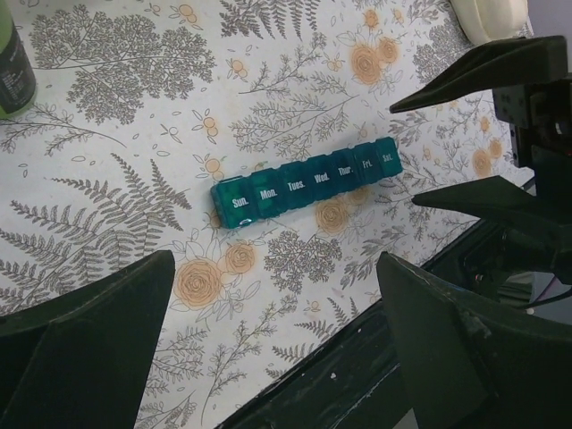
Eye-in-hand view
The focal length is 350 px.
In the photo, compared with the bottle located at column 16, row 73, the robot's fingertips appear lower.
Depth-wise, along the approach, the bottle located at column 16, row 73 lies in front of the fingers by 0.103 metres.
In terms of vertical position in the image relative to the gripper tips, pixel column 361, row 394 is further down.
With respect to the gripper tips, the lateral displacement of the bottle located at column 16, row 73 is 0.146 metres to the left.
